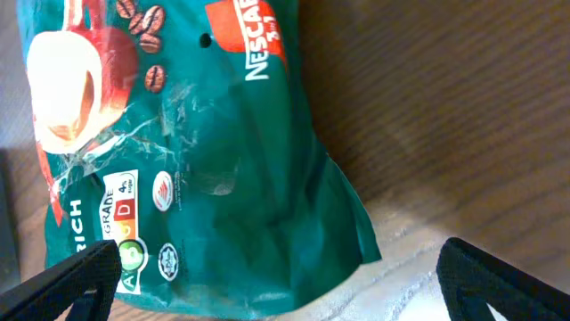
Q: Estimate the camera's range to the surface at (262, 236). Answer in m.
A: roughly 0.094 metres
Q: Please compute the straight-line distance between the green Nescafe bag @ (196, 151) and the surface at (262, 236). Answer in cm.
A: roughly 3.7 centimetres
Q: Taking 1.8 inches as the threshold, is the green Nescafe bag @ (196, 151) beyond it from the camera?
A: yes
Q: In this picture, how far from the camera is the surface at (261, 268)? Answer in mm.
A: roughly 89 millimetres
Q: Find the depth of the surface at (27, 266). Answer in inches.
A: roughly 12.5 inches
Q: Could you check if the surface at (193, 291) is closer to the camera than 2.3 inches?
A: no
